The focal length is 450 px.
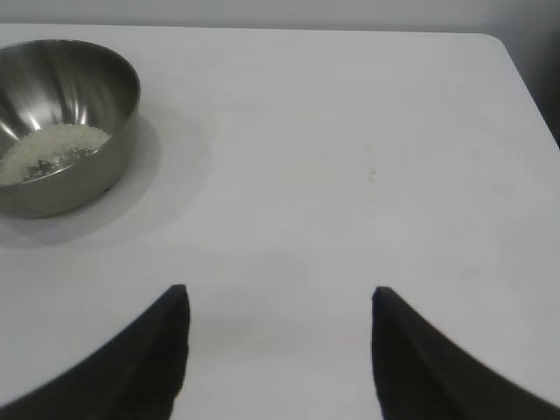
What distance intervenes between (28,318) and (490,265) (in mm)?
395

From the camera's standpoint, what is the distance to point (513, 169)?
1.560 ft

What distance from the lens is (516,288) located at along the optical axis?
0.384 m

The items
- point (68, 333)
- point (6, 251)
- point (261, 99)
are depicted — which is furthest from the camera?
point (261, 99)

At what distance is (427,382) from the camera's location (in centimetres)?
8.3

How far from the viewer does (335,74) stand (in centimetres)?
59.6

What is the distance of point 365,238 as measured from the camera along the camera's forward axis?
420mm

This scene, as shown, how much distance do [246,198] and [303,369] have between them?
7.13 inches

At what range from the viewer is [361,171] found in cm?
47.7

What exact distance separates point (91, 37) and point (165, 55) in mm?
132

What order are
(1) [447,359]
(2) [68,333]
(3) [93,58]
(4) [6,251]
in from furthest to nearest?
(3) [93,58], (4) [6,251], (2) [68,333], (1) [447,359]

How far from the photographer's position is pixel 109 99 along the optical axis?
1.656 feet

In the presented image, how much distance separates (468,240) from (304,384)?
20.3 cm

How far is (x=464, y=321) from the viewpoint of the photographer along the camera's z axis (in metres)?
0.365

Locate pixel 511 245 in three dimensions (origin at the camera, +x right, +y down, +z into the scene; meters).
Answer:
(0.208, 0.041, 0.413)

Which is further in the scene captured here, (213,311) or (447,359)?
(213,311)

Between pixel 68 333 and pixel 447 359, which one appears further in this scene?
pixel 68 333

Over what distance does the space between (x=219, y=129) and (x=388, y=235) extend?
23.5cm

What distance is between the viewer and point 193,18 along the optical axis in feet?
2.373

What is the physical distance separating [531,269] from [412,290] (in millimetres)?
108

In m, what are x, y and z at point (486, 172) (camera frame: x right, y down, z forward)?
(0.214, -0.029, 0.473)

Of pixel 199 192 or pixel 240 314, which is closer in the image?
pixel 240 314

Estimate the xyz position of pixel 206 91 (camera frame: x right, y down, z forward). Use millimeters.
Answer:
(-98, -140, 578)
